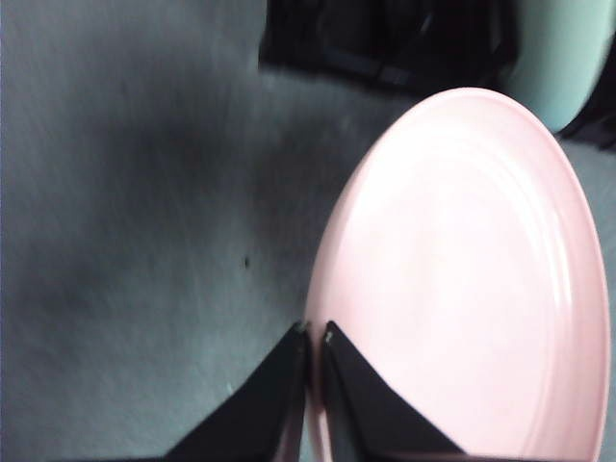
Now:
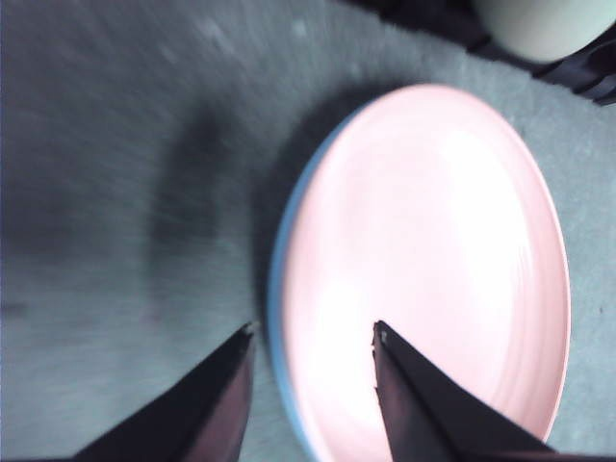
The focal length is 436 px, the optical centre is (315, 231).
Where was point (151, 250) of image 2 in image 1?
[314, 240]
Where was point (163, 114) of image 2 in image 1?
[321, 165]
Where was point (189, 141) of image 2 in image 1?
[334, 180]
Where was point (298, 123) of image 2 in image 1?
hidden
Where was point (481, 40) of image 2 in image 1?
hidden
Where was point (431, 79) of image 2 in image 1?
hidden
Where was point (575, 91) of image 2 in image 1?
[601, 147]
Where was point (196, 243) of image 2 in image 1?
hidden
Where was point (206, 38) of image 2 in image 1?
[344, 123]
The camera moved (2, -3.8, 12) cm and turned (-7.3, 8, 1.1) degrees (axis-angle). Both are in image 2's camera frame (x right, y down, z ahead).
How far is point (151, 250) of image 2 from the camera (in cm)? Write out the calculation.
In image 1: (314, 240)
Lens distortion: small
Corrected for the turn = (314, 240) rotated by (7.3, -8, -1.1) degrees = (252, 185)
Disparity in x = 252 - 151 = 101 px
Pixels from centre = 252 - 315 = -63 px
Depth = (focal length * move right - pixels from centre * move ahead) / disparity = (436 * 2 - (-63) * 12) / 101 = (872 - (-756)) / 101 = 1628 / 101 = 16.1 cm
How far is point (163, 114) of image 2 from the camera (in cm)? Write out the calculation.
In image 1: (321, 165)
Lens distortion: small
Corrected for the turn = (321, 165) rotated by (7.3, -8, -1.1) degrees = (257, 106)
Disparity in x = 257 - 163 = 94 px
Pixels from centre = 257 - 315 = -58 px
Depth = (focal length * move right - pixels from centre * move ahead) / disparity = (436 * 2 - (-58) * 12) / 94 = (872 - (-696)) / 94 = 1568 / 94 = 16.7 cm
